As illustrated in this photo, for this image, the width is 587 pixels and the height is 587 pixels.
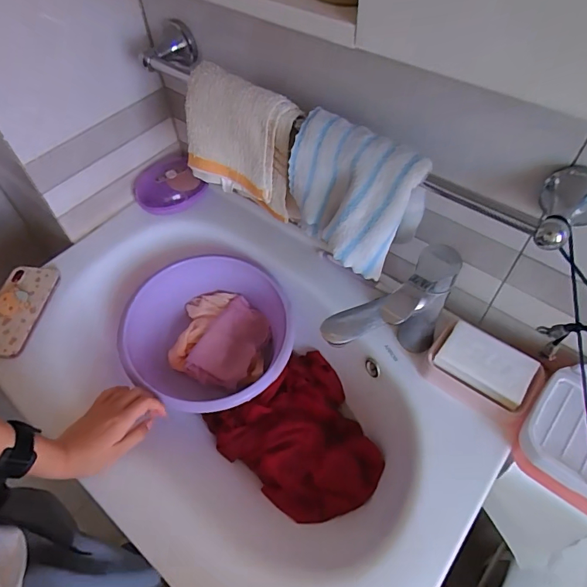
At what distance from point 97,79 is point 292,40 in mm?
281

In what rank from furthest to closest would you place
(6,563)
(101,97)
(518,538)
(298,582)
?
(518,538), (101,97), (298,582), (6,563)

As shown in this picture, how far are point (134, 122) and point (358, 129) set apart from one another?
43.3 centimetres

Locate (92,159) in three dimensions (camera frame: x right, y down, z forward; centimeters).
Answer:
(-31.3, -21.0, 67.2)

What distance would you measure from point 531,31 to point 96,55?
1.685 ft

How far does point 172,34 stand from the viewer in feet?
1.934

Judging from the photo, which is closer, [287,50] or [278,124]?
[278,124]

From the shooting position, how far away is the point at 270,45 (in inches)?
21.77

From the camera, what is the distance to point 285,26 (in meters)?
0.328

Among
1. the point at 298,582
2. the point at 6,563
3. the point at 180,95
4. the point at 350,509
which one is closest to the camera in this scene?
the point at 6,563

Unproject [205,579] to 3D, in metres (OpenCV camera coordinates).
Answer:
(-0.092, 0.301, 0.453)

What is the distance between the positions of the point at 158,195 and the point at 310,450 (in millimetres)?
479

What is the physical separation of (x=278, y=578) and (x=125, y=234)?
0.563m

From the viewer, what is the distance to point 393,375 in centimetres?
57.8

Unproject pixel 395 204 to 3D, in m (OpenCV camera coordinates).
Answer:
(0.100, -0.087, 0.422)

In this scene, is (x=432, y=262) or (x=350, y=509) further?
(x=350, y=509)

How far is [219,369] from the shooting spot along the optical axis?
675mm

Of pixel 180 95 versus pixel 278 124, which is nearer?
pixel 278 124

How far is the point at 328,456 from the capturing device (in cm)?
58.6

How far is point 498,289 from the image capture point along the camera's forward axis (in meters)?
0.535

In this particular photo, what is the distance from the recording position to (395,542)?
467 mm

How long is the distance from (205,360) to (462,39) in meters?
0.537

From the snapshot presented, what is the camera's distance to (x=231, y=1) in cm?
34.2
